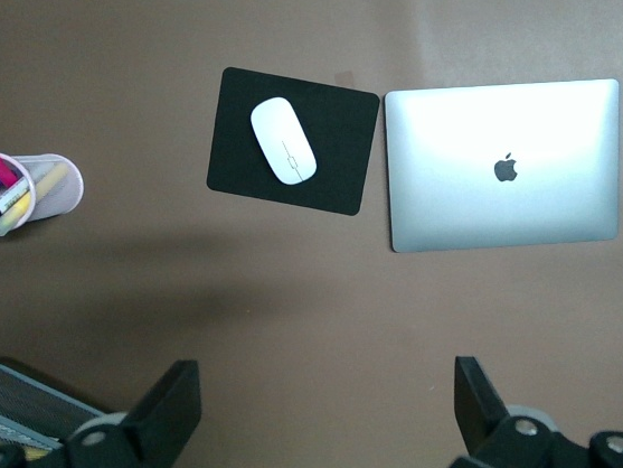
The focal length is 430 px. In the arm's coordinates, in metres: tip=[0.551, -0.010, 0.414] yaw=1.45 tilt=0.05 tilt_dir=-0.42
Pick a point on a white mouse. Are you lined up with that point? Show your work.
White mouse: pixel (282, 140)
Spot straight below the gripper: (353, 209)
Gap right in the picture ≈ -0.088 m
Gap up in the picture ≈ 0.092 m
Picture right, in the arm's axes = (cos(yaw), sin(yaw)) = (cos(1.45), sin(1.45)) = (0.121, 0.993)
Picture up, in the arm's axes = (-sin(yaw), cos(yaw)) = (-0.993, 0.121)
Move = gap right × picture right + gap up × picture up = -0.088 × (0.121, 0.993) + 0.092 × (-0.993, 0.121) = (-0.102, -0.076) m
New position = tip + move = (0.551, -0.010) + (-0.102, -0.076) = (0.449, -0.086) m
Distance to move = √((-0.102)² + (-0.076)²) = 0.127 m
Lined up (within 0.02 m)? 0.127 ≥ 0.02, so no
